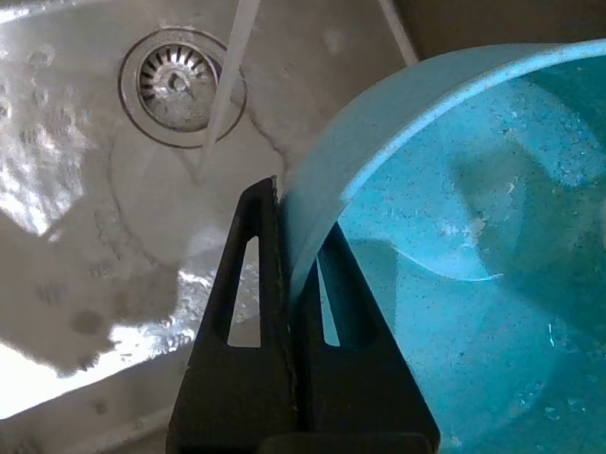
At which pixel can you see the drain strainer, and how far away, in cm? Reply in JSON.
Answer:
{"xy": [180, 85], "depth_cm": 44.5}

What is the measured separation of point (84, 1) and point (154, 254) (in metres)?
0.239

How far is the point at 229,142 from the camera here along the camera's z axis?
0.450 meters

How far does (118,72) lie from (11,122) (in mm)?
102

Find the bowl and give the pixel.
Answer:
(505, 297)

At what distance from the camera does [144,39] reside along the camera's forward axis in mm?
437

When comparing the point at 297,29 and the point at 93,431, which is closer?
the point at 93,431

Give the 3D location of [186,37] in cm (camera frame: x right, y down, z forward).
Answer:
(-11.0, -17.9, 45.2)

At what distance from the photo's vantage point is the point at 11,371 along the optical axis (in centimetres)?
35.6

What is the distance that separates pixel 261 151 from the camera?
45.8cm

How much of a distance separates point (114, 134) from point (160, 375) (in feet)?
0.691

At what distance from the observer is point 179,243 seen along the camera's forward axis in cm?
41.8

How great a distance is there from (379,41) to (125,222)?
12.39 inches

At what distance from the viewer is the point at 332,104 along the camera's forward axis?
1.604 ft

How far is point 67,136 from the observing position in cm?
40.1

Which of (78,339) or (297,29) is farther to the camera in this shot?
(297,29)

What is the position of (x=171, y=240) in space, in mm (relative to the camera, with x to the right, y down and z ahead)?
(-114, 12, 417)

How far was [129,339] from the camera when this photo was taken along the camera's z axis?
1.279 feet
